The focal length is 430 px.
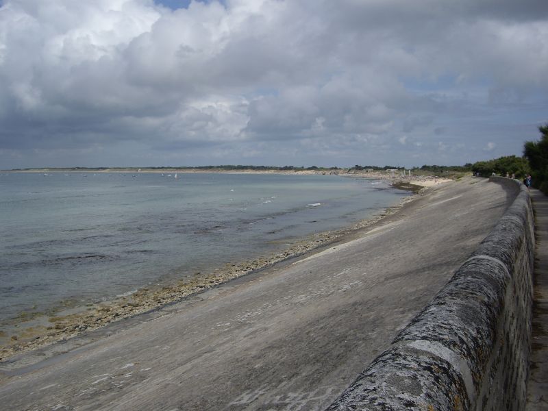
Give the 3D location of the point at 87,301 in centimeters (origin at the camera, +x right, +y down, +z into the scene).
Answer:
(-692, 354, 1587)

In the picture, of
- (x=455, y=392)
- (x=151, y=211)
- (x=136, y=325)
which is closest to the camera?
(x=455, y=392)

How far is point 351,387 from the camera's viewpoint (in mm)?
2025

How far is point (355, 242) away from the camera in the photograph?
2064 cm

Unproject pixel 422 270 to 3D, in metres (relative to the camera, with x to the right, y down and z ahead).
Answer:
(3.49, 1.52, 10.07)

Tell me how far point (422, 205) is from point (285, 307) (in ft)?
118

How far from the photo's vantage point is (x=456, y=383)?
6.85 ft

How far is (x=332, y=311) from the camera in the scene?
8.48m

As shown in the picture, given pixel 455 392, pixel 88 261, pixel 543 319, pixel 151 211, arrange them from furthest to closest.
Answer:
1. pixel 151 211
2. pixel 88 261
3. pixel 543 319
4. pixel 455 392

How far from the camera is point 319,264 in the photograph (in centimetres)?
1565

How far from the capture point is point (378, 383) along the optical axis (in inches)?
77.3

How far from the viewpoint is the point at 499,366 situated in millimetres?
2953

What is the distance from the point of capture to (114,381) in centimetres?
755

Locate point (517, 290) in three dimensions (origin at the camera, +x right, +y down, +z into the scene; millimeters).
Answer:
(2590, 900, 4551)

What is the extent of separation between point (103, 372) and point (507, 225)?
300 inches

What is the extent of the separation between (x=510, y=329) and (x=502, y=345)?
1.91 ft

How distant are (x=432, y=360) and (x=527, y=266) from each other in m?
5.32

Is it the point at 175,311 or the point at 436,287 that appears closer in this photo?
the point at 436,287

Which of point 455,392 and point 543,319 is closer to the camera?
point 455,392

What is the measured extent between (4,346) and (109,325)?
272 cm

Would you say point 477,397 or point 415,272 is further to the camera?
point 415,272

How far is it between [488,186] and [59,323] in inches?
1457

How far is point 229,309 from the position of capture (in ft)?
37.0
